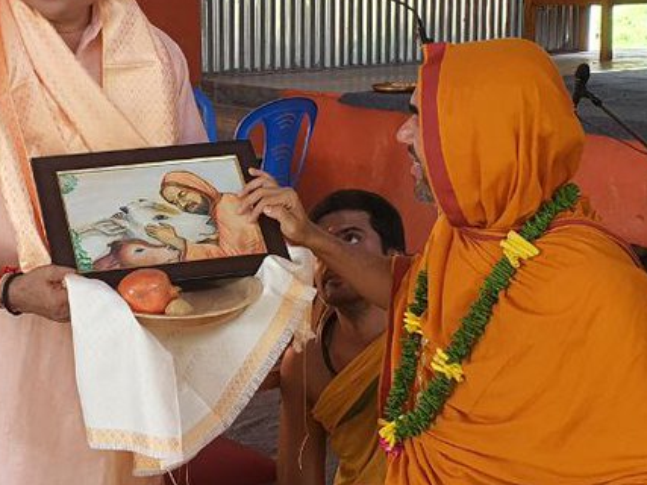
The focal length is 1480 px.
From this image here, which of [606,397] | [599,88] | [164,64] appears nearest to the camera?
[606,397]

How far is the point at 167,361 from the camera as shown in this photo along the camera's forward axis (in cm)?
229

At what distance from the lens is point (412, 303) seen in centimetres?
248

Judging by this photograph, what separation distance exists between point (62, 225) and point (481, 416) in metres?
0.71

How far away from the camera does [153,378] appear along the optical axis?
227 cm

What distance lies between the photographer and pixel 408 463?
2438 mm

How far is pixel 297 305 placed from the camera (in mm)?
2407

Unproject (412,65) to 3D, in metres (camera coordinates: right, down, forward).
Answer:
(0.65, -1.29, 10.81)

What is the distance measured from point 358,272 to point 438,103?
1.67ft

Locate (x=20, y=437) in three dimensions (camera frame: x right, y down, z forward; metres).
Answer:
(-0.51, 0.33, 2.48)

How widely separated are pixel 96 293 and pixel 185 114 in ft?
1.89

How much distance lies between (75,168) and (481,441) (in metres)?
0.77

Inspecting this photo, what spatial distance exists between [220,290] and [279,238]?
0.45 feet

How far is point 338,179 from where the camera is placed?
7.81m

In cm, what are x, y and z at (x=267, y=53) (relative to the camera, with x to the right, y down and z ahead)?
(-38, -129, 1002)

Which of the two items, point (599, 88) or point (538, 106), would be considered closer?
point (538, 106)

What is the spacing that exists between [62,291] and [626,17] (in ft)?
52.6

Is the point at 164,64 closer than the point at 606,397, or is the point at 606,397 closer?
the point at 606,397

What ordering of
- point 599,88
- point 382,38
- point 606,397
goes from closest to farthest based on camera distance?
point 606,397 < point 599,88 < point 382,38

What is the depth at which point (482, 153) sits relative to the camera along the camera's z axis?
2278 millimetres

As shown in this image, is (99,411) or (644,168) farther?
(644,168)

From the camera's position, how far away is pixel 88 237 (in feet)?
7.59

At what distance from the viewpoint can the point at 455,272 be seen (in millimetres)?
2387
